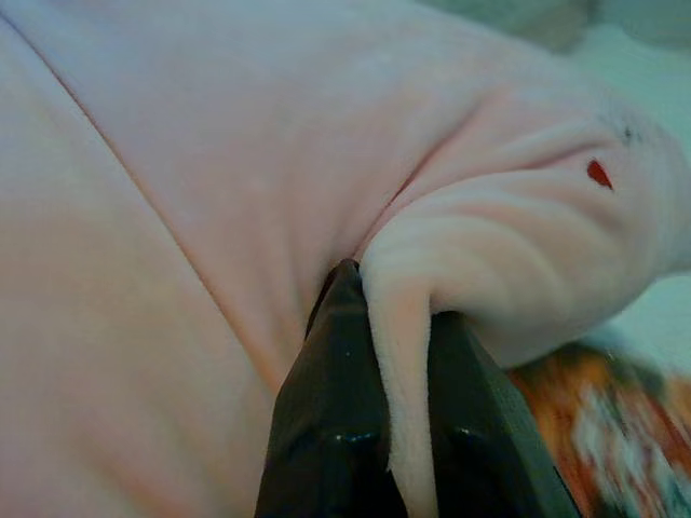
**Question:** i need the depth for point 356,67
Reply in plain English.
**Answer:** It's roughly 11.5 cm from the lens.

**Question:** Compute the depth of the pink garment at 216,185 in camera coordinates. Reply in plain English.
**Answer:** Close to 9.7 cm.

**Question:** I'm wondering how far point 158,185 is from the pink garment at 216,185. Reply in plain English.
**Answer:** I get 1.2 cm.

